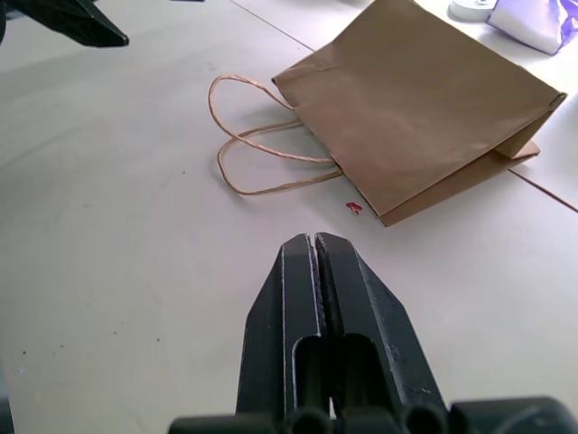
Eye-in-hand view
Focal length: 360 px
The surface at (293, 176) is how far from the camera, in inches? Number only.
11.8
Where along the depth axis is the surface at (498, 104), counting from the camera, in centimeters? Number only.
25.9
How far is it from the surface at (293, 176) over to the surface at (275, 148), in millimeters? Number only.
39
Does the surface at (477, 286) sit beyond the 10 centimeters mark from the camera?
Yes.
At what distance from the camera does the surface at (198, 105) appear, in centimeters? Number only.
36.0
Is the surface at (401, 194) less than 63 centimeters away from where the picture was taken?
Yes.
